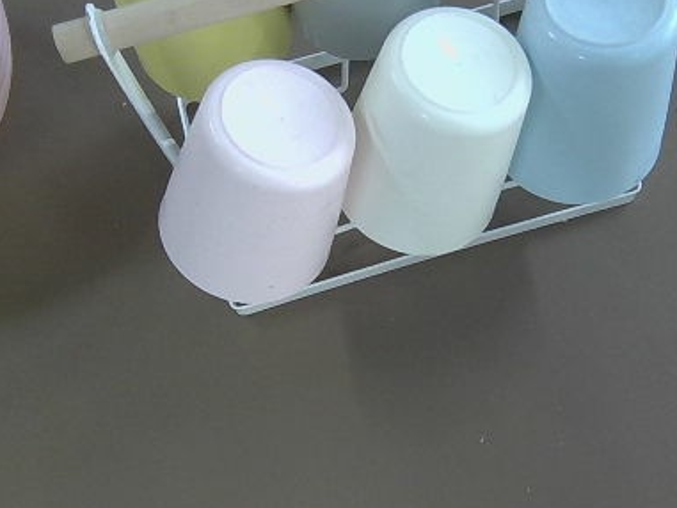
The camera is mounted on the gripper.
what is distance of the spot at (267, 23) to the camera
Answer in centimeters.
37.2 cm
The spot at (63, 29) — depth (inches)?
11.8 in
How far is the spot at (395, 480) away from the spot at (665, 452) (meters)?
0.138 m
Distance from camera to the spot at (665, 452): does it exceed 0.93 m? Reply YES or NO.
NO
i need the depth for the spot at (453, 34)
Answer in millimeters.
305 mm
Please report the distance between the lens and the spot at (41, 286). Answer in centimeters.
45.9 cm
